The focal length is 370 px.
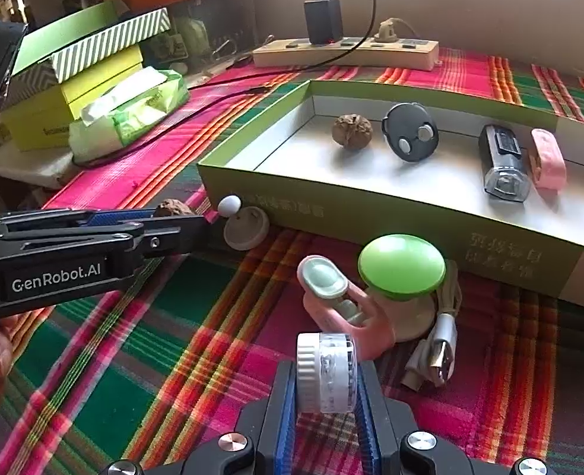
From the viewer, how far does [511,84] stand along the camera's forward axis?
344 mm

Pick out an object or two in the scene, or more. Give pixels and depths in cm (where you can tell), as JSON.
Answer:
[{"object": "green cap", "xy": [400, 265], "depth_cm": 13.0}, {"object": "pink clip", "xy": [335, 300], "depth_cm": 13.5}, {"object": "black light", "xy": [500, 164], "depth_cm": 18.6}, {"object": "USB cable", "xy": [436, 351]}, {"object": "pink case", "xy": [548, 159], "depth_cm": 18.1}, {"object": "white lid", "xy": [325, 373], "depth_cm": 10.2}]

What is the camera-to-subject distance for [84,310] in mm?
189

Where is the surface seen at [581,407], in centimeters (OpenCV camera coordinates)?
(11.2, 6.3, 9.7)

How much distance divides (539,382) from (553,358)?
0.046 feet

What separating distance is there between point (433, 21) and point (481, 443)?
586 mm

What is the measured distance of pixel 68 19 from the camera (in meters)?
0.386

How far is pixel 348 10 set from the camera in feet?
1.756

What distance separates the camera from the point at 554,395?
0.105 meters

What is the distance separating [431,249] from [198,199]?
0.167 meters

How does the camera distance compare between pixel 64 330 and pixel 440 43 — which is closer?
pixel 64 330

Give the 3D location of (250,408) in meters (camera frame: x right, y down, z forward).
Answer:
(-0.012, 0.046, 0.090)

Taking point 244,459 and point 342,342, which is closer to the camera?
point 244,459

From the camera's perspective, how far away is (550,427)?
0.316 ft

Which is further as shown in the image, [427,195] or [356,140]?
[356,140]

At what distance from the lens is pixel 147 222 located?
0.158 m

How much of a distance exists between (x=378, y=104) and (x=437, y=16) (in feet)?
1.165

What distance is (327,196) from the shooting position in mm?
170
